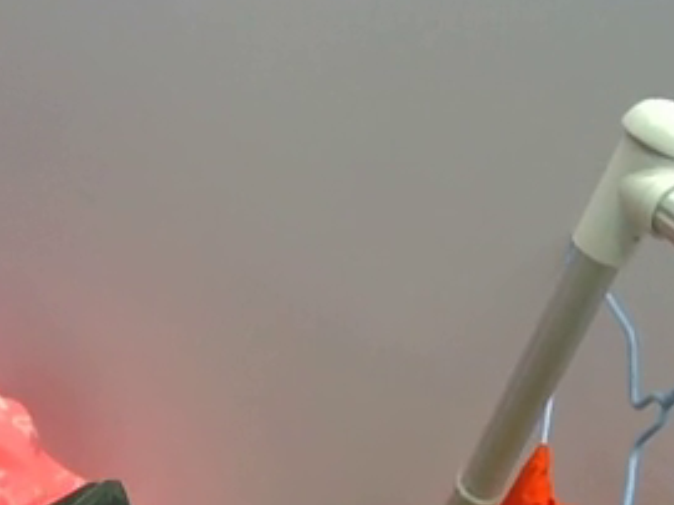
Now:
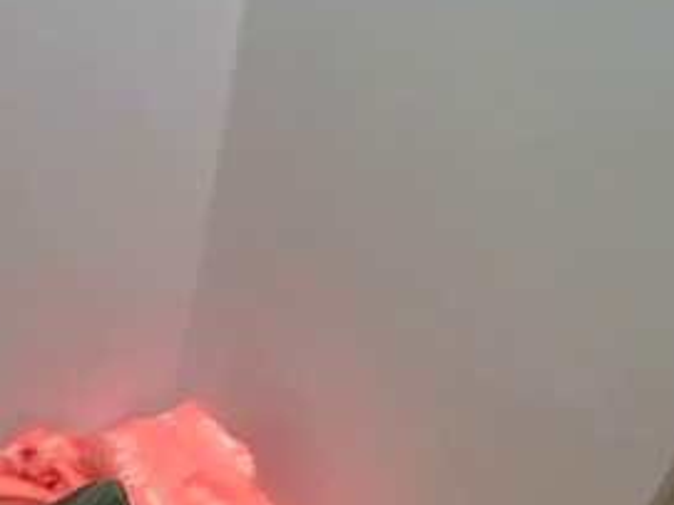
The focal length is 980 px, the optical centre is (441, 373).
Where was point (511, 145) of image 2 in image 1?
[291, 53]
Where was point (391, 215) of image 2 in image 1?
[162, 136]
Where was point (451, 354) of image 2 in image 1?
[244, 286]
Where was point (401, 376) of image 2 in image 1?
[191, 314]
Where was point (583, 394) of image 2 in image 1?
[391, 318]
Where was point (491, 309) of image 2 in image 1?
[284, 235]
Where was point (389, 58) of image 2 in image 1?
out of view
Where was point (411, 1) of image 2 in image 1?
out of view
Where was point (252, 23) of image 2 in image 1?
out of view
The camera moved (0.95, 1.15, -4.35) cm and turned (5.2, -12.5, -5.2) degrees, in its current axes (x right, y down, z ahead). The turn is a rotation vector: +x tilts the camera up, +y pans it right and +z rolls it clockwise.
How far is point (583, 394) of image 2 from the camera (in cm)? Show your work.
Same point in image 1: (391, 318)
Lens distortion: small
Without the rotation = (391, 318) rotated by (-5.2, 12.5, 5.2) degrees = (607, 413)
Shift in x = 607 - 583 = 24 px
Pixels from centre = 607 - 441 = 166 px
Depth = (focal length * move right - pixels from centre * move ahead) / shift = (980 * 0.95 - 166 * (-4.35)) / 24 = (931 - (-722.1)) / 24 = 1653.1 / 24 = 68.9 cm
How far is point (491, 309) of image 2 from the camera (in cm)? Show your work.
Same point in image 1: (284, 235)
Lens distortion: small
Without the rotation = (284, 235) rotated by (-5.2, 12.5, 5.2) degrees = (508, 322)
Shift in x = 508 - 491 = 17 px
Pixels from centre = 508 - 441 = 67 px
Depth = (focal length * move right - pixels from centre * move ahead) / shift = (980 * 0.95 - 67 * (-4.35)) / 17 = (931 - (-291.45)) / 17 = 1222.45 / 17 = 71.9 cm
